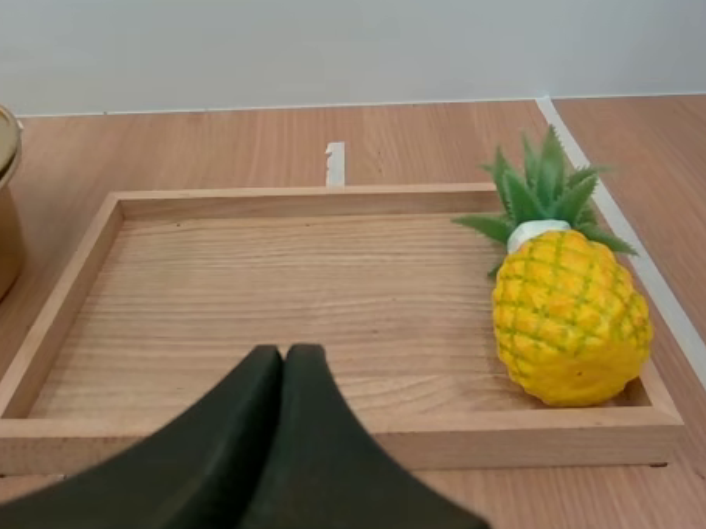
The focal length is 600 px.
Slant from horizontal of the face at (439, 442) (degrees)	84°
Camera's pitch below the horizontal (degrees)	41°
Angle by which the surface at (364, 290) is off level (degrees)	0°
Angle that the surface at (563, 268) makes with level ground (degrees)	17°
